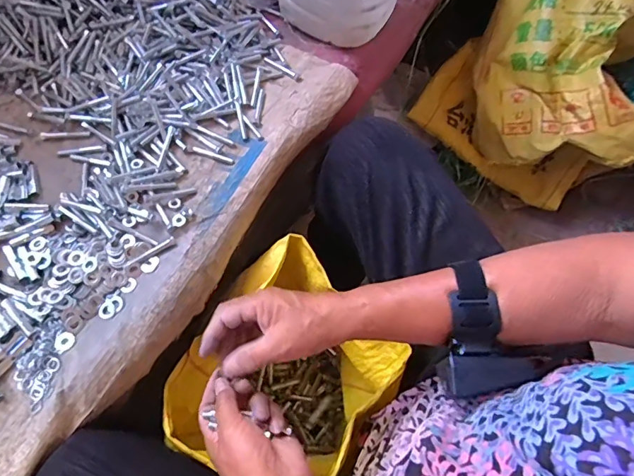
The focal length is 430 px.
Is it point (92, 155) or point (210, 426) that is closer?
point (210, 426)

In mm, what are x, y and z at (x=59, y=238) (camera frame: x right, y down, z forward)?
(-267, 1, 418)

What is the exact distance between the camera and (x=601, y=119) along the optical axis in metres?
0.776

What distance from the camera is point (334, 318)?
0.381 m

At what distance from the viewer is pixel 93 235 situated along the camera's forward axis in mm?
426

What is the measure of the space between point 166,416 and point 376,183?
32.3 centimetres

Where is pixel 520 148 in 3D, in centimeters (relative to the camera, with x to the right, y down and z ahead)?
(39.0, -17.9, 88.4)

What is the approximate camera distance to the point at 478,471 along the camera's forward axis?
325 millimetres

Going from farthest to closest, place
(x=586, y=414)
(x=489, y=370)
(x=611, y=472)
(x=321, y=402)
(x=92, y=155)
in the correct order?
1. (x=321, y=402)
2. (x=92, y=155)
3. (x=489, y=370)
4. (x=586, y=414)
5. (x=611, y=472)

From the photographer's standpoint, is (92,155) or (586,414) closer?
(586,414)

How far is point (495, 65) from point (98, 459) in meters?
0.909

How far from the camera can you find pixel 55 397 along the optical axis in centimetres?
35.7

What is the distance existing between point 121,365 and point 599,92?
0.832 meters

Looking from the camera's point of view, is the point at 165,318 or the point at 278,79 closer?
the point at 165,318

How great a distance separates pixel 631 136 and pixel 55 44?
904 millimetres

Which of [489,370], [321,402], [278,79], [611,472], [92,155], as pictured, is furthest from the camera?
[321,402]

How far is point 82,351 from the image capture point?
0.378 meters

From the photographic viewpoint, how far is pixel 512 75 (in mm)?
861

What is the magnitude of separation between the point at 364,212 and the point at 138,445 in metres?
0.326

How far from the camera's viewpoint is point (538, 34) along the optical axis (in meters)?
0.811

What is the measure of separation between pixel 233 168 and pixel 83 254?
18.5 centimetres

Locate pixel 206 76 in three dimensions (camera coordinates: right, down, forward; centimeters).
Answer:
(-14.2, -20.8, 52.4)

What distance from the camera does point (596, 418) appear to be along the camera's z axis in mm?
275
